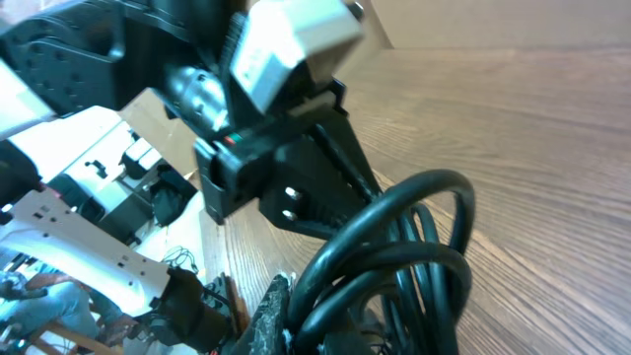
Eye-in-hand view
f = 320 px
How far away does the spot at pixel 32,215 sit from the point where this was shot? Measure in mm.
350mm.
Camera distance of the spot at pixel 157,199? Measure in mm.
3183mm.
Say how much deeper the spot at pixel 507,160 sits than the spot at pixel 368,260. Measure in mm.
378mm.
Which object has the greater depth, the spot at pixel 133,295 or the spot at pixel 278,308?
The spot at pixel 133,295.
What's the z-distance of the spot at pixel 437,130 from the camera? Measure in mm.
600mm.
